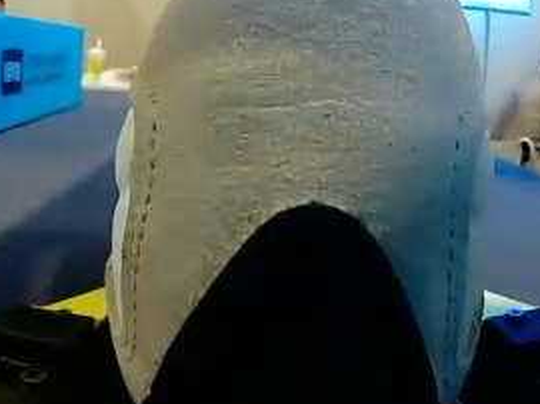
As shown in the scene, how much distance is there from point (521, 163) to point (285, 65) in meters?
1.937

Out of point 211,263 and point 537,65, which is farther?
point 537,65

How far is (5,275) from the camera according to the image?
0.168 meters

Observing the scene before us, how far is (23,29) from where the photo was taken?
17.26 inches

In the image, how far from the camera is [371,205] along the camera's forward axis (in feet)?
0.166

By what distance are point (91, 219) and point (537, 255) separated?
0.906 ft

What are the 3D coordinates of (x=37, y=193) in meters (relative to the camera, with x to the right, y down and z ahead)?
(-0.167, 0.000, 0.272)

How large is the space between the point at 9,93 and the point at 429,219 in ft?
1.726

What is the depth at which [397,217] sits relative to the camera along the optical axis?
5.2cm

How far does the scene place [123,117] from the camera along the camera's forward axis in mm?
617

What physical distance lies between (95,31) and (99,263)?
8.737 ft

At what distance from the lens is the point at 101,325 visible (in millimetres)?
77

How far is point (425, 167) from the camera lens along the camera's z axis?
5.2 centimetres

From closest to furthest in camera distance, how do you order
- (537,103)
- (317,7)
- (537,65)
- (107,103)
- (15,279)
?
(317,7)
(15,279)
(107,103)
(537,103)
(537,65)

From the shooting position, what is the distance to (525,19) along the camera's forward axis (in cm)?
175.8

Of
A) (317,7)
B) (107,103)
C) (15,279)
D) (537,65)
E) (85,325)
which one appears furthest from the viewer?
(537,65)

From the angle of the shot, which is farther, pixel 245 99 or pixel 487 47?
pixel 487 47

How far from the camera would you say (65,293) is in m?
0.167

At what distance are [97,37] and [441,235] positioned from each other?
9.185ft

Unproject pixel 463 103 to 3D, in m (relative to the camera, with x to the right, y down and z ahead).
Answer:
(0.027, -0.013, 0.053)

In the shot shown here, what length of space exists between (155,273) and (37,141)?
1.436 feet

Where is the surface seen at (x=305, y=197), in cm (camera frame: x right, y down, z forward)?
(0.4, -0.1, 5.0)
